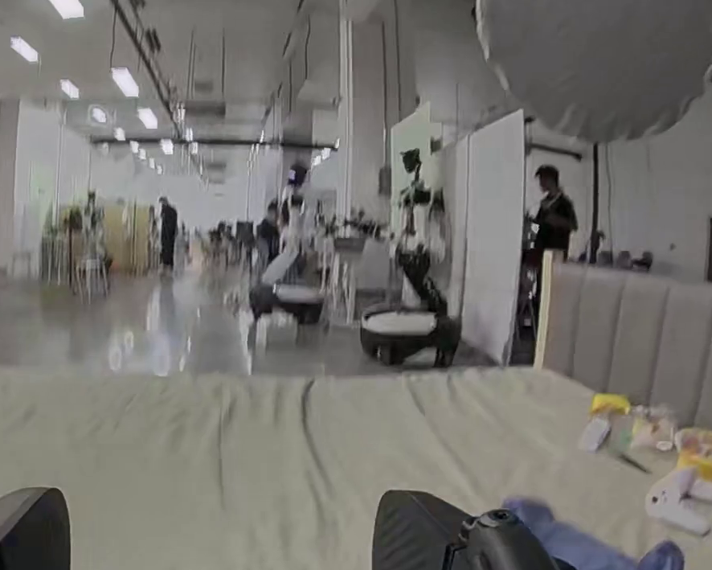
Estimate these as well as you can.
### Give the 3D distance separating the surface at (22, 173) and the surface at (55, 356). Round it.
Around 470 cm, point to point.

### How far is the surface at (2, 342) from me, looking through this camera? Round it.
I'd estimate 287 cm.

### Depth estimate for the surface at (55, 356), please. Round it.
I'd say 277 cm.

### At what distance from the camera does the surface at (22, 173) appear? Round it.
It's 562 cm away.

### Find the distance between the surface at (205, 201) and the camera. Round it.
The camera is 759 cm from the surface at (205, 201).

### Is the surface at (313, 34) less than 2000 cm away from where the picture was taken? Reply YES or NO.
YES

